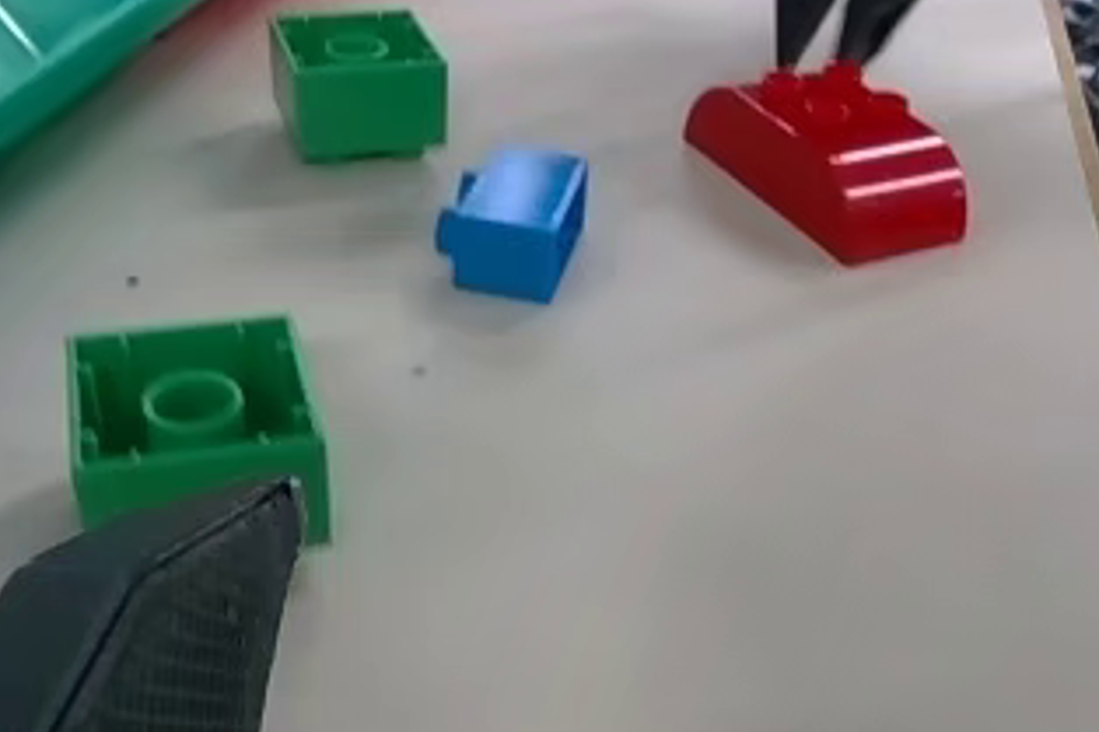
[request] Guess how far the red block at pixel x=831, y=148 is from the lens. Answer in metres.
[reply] Approx. 0.287 metres
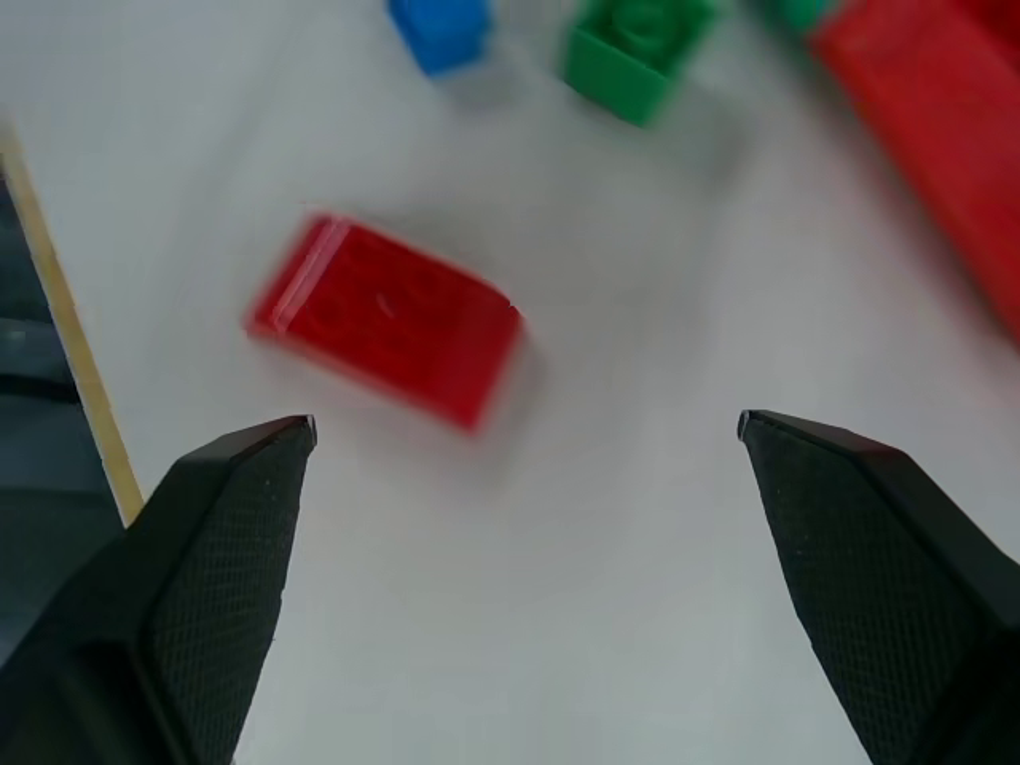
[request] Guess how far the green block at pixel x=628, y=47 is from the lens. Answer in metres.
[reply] Approx. 0.175 metres
